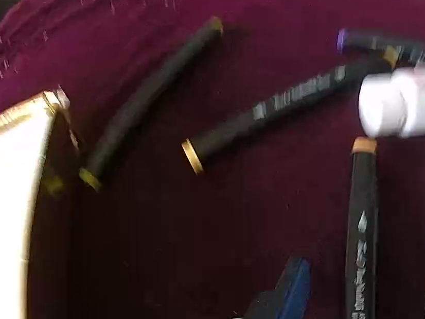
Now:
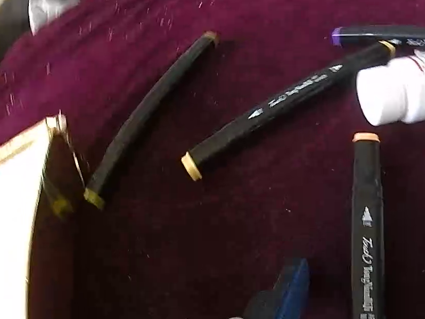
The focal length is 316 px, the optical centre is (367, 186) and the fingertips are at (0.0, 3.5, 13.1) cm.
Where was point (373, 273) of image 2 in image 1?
[366, 275]
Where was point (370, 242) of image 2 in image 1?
[364, 246]
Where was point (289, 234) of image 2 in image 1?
[288, 234]
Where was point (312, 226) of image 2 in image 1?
[309, 228]
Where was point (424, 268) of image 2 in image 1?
[409, 274]
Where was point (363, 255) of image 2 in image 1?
[357, 258]
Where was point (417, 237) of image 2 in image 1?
[405, 245]
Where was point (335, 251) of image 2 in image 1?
[330, 253]
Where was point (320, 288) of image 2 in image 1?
[315, 287]
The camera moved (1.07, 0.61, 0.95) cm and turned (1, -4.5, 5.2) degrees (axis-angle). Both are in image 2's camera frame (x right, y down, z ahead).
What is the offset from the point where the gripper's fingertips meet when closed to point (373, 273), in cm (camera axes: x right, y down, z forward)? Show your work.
Match in image 1: (366, 275)
Lens distortion: small
Corrected for the turn = (366, 275) rotated by (-1, 4.5, -5.2) degrees = (399, 280)
Disparity in x = 399 - 373 = 26 px
Pixels from centre = 399 - 367 = 32 px
Depth = (focal length × move right - pixels from centre × move ahead) / disparity = (316 × 1.07 - 32 × 0.95) / 26 = (338.12 - 30.4) / 26 = 307.72 / 26 = 11.8 cm
Right of the camera ≈ 0.2 cm
Down from the camera ≈ 3.4 cm
From the fingertips = (right, down, depth) - fingertips = (0.2, 3.4, 11.8) - (0.0, 3.5, 13.1) = (0.2, -0.1, -1.3) cm
Is that point where the fingertips would close? yes
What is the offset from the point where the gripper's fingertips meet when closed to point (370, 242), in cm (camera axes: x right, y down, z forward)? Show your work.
Match in image 1: (364, 246)
Lens distortion: small
Corrected for the turn = (364, 246) rotated by (-1, 4.5, -5.2) degrees = (395, 251)
Disparity in x = 395 - 370 = 25 px
Pixels from centre = 395 - 367 = 28 px
Depth = (focal length × move right - pixels from centre × move ahead) / disparity = (316 × 1.07 - 28 × 0.95) / 25 = (338.12 - 26.6) / 25 = 311.52 / 25 = 12.5 cm
Right of the camera = (x - centre x) × depth / focal length = (370 - 367) × 12.5 / 316 = 0.1 cm
Down from the camera = (y - centre y) × depth / focal length = (242 - 186) × 12.5 / 316 = 2.2 cm
From the fingertips = (right, down, depth) - fingertips = (0.1, 2.2, 12.5) - (0.0, 3.5, 13.1) = (0.1, -1.3, -0.6) cm
Is that point where the fingertips would close? maybe
